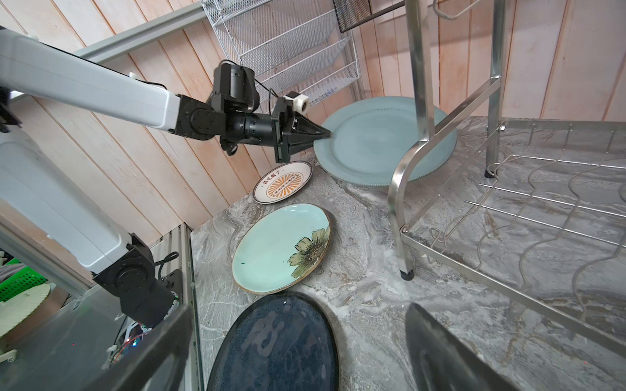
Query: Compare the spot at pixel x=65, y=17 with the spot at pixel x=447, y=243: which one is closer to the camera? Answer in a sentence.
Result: Checking the spot at pixel x=65, y=17 against the spot at pixel x=447, y=243, the one with less depth is the spot at pixel x=447, y=243.
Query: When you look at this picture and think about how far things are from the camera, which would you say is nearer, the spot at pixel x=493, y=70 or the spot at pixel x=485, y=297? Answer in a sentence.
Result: Of the spot at pixel x=493, y=70 and the spot at pixel x=485, y=297, nearest the camera position is the spot at pixel x=485, y=297.
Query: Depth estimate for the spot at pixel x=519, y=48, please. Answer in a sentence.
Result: The distance from the camera to the spot at pixel x=519, y=48 is 41.7 cm.
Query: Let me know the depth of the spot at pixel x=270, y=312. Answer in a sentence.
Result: From where the picture was taken, the spot at pixel x=270, y=312 is about 31.3 cm away.
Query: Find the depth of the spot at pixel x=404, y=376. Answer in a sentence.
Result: The depth of the spot at pixel x=404, y=376 is 21.7 cm.
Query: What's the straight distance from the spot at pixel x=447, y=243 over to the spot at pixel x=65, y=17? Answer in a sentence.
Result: Measured in 3D, the distance from the spot at pixel x=447, y=243 to the spot at pixel x=65, y=17 is 80.9 cm.
